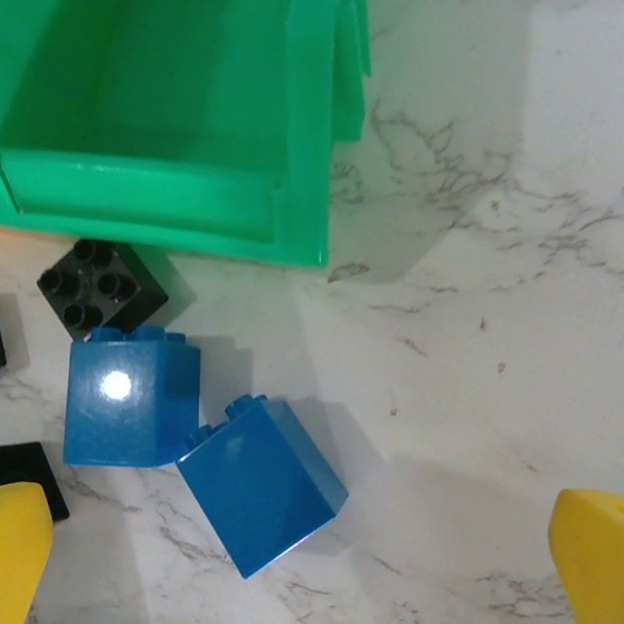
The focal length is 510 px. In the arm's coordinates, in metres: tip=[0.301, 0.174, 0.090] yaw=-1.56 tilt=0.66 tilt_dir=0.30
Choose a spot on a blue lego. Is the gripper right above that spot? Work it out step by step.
Blue lego: pixel (264, 486)
Going straight down, the gripper lands at: (354, 472)
Error right in the image ≈ -0.022 m
Error up in the image ≈ -0.002 m
Image right, in the arm's axes = (cos(yaw), sin(yaw)) = (cos(-1.56), sin(-1.56)) = (0.011, -1.000)
Image up, in the arm's axes = (-sin(yaw), cos(yaw)) = (1.000, 0.011)
Move = error right * image right + error up * image up = -0.022 * (0.011, -1.000) + (-0.002) * (1.000, 0.011) = (-0.002, 0.022) m
New position = tip + move = (0.301, 0.174) + (-0.002, 0.022) = (0.299, 0.196) m
Distance to move = sqrt((-0.002)^2 + 0.022^2) = 0.022 m
Lined up (within 0.02 m)? 0.022 >= 0.02, so no
